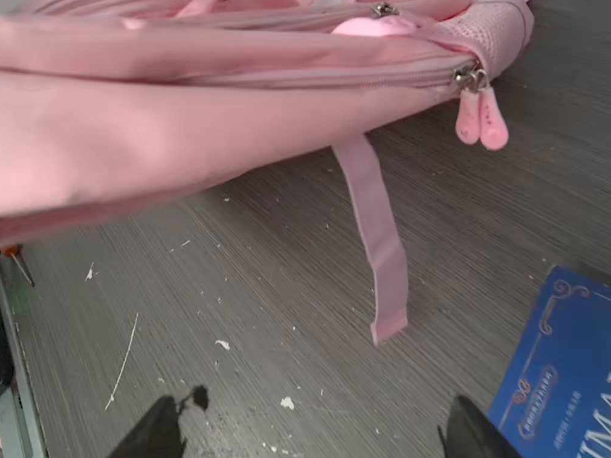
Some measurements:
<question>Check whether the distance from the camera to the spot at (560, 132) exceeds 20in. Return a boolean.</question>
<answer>false</answer>
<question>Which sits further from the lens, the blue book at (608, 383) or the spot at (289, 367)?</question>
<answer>The farther one is the spot at (289, 367).</answer>
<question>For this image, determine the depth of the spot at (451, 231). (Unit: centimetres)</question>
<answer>30.3cm or so.</answer>
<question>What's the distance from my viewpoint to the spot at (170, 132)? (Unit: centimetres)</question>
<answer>It's 13.6cm away.</answer>
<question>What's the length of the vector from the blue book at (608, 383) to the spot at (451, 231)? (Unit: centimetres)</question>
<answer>It comes to 12.3cm.</answer>
